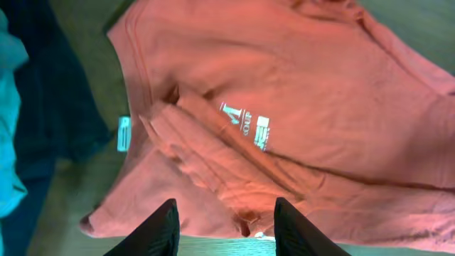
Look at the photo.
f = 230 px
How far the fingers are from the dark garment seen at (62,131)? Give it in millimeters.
165 mm.
